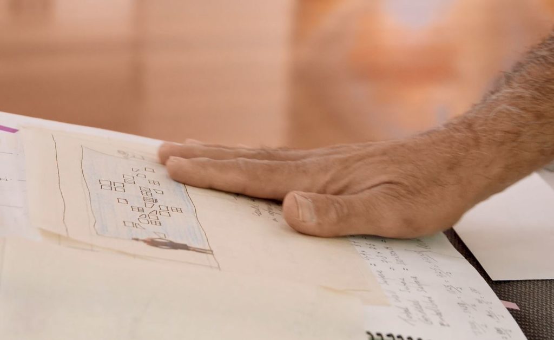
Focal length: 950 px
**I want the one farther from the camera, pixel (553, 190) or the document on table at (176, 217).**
Pixel (553, 190)

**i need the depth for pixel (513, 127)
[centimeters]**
59.2 cm

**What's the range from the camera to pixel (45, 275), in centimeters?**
42.8 cm

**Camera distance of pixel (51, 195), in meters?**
0.508 m

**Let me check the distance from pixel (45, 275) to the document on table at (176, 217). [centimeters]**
11.3 cm

